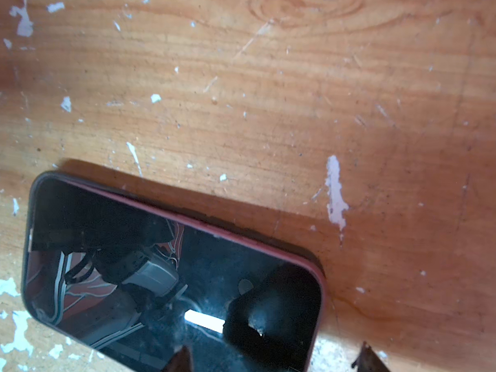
What is the longest measurement of the phone, in cm?
Answer: About 15.1 centimetres.
How much distance separates the camera from the phone, in cm?
Answer: About 13.0 centimetres.
width of the phone, in cm?
Answer: About 8.1 centimetres.
